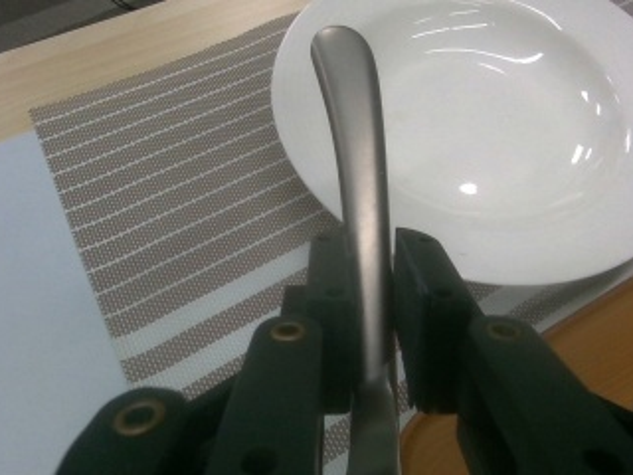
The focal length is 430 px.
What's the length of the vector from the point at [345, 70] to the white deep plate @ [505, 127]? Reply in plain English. Around 15.9 cm.
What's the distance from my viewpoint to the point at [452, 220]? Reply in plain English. That's 19.8 cm.
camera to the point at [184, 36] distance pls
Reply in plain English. The depth is 28.8 cm.
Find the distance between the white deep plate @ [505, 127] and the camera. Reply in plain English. Looks like 23.6 cm.
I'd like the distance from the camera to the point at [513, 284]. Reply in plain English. It's roughly 16.9 cm from the lens.
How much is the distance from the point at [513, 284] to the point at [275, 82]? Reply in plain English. The distance is about 14.4 cm.
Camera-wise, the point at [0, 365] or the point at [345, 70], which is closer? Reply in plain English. The point at [345, 70] is nearer.
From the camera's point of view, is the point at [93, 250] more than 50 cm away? No
